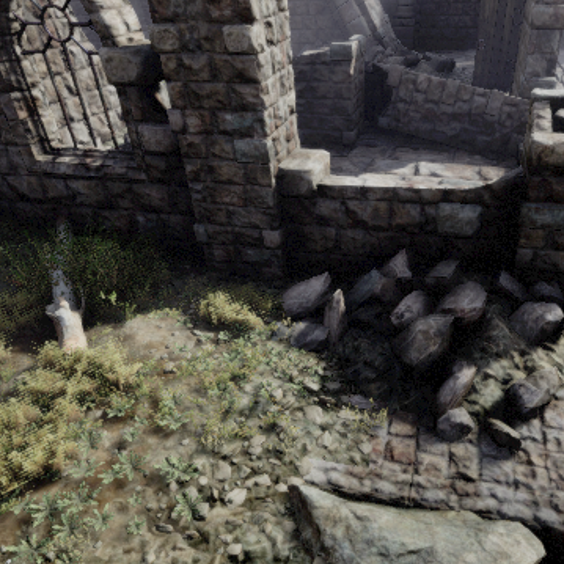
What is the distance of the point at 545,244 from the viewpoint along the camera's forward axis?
20.7 feet

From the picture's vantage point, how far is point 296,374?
19.7 feet

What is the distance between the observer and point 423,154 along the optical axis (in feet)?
36.1

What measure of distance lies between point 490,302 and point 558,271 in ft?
3.68

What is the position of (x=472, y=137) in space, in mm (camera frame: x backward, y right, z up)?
(-10953, 4272, 3199)

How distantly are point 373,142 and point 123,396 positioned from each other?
344 inches

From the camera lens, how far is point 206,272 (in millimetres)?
8254

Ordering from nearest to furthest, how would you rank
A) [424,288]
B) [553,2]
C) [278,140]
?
[424,288] → [278,140] → [553,2]

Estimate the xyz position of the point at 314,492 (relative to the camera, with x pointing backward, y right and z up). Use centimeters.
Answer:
(-450, 32, -194)

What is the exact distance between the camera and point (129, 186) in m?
8.40

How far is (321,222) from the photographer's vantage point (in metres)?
7.61

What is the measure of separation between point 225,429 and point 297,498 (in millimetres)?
1084

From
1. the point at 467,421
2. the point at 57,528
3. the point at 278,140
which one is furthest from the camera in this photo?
the point at 278,140

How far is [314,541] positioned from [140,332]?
3.68 meters

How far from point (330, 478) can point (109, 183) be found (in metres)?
5.95

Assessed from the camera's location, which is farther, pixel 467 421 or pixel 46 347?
pixel 46 347

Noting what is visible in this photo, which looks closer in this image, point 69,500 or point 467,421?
point 69,500

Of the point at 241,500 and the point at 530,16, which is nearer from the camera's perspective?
the point at 241,500

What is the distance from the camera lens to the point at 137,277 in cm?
725

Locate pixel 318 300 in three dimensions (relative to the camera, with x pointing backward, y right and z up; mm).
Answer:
(-7019, 539, -281)

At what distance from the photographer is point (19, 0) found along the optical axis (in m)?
8.10

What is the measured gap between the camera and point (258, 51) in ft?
20.9

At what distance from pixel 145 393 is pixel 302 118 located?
7.98 m
